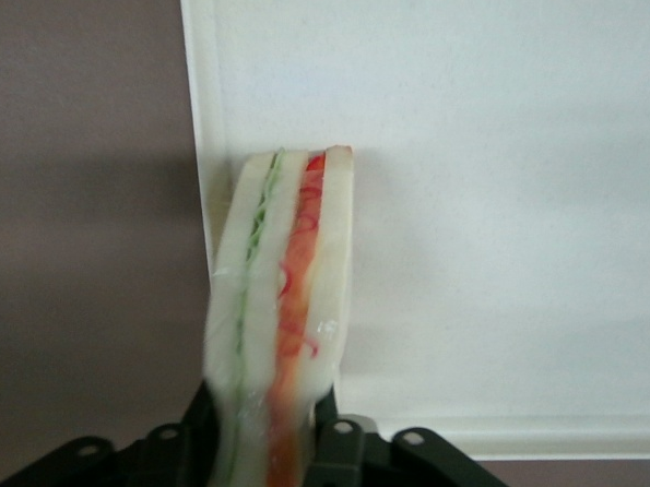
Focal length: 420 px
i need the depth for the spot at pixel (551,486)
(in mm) 248 mm
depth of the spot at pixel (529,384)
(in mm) 227 mm
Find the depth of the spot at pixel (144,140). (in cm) 19.8 cm
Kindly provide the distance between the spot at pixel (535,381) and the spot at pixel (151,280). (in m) 0.211 m
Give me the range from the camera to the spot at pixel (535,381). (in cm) 22.6 cm
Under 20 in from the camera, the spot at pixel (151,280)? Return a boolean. true
